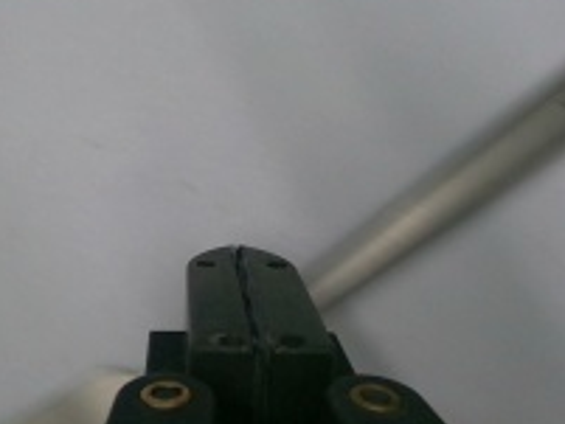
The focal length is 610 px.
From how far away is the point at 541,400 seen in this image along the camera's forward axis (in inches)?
4.66

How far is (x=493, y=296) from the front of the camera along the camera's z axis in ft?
0.401

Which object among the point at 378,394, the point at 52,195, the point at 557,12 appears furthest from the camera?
the point at 557,12

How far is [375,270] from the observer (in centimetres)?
12.1

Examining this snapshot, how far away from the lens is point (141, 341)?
4.42 inches

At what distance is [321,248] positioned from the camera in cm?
12.1

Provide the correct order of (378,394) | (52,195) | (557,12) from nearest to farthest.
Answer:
(378,394)
(52,195)
(557,12)

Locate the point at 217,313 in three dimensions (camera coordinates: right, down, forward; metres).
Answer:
(-0.009, 0.013, 0.080)

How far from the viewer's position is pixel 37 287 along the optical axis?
11.3 cm

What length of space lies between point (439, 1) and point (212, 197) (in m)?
0.064

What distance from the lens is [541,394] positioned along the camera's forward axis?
0.119 metres

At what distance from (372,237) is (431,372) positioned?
0.089 ft

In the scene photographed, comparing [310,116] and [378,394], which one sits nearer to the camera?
[378,394]

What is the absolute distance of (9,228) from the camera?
4.53 inches

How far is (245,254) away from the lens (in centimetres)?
10.7

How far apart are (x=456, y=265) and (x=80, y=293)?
0.237ft

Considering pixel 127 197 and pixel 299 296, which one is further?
pixel 127 197

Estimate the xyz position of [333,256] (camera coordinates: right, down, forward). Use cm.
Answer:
(0.9, 0.9, 12.1)

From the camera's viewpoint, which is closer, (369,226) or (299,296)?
(299,296)

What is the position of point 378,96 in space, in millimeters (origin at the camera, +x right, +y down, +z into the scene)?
(19, -23, 131)

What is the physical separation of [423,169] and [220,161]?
1.56 inches

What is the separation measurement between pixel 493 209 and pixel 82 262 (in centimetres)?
8.0

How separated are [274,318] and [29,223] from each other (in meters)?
0.062
